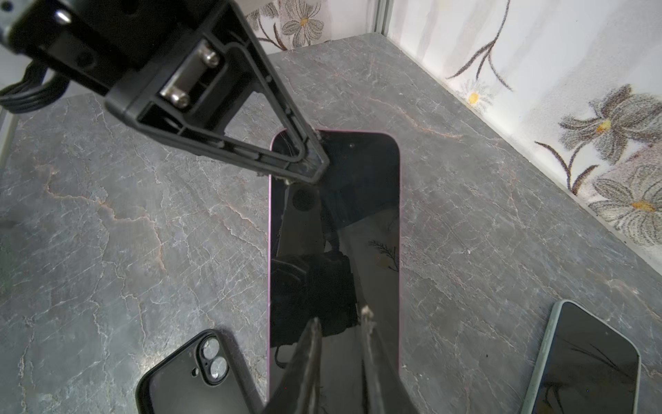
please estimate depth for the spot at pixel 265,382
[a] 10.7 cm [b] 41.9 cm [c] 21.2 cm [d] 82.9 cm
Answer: [c] 21.2 cm
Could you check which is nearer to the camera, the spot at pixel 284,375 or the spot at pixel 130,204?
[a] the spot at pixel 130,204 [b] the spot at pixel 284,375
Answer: [b] the spot at pixel 284,375
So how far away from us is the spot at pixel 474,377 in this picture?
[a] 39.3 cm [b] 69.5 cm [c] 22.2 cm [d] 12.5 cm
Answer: [c] 22.2 cm
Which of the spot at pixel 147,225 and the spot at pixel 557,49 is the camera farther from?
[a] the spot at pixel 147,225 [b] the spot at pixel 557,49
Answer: [b] the spot at pixel 557,49
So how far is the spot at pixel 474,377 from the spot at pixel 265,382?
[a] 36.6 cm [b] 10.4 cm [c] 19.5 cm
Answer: [c] 19.5 cm
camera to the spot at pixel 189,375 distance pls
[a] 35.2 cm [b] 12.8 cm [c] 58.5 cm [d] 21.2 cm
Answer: [d] 21.2 cm
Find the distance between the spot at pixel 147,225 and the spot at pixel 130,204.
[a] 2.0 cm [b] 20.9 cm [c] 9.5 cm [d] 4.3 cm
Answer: [d] 4.3 cm
